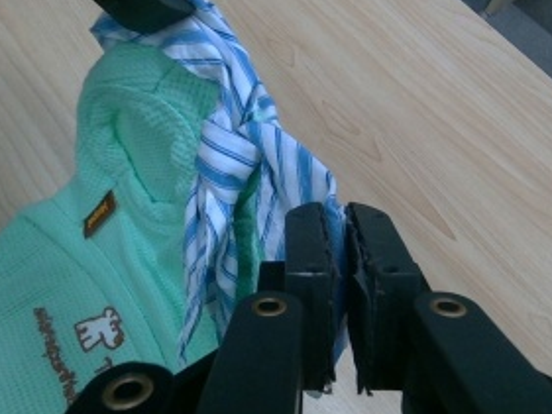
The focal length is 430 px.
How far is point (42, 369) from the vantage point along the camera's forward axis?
206 mm

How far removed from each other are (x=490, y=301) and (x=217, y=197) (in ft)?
0.699

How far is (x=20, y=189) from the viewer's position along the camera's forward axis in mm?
255

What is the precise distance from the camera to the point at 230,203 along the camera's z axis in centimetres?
10.9

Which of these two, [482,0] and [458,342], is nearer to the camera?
[458,342]

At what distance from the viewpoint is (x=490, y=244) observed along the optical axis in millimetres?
269

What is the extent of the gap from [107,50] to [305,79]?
0.191 metres

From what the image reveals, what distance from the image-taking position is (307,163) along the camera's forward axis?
0.096 m

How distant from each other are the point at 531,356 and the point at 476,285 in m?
0.049

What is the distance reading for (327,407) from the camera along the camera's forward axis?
0.218 meters

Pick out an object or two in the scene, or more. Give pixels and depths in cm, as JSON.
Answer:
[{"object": "cloth", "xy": [226, 163], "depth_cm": 10.5}, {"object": "bag", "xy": [8, 301], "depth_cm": 22.2}]

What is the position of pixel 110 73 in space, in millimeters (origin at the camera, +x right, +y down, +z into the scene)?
(-55, -44, 145)

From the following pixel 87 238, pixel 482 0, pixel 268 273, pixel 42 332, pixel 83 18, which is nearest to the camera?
pixel 268 273

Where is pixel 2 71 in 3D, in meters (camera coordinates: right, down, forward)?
(-0.180, -0.090, 0.291)

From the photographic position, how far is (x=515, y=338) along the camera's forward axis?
9.56 inches

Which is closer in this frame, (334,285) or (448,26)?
(334,285)

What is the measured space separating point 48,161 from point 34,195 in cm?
2.3

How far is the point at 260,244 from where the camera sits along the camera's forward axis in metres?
0.104
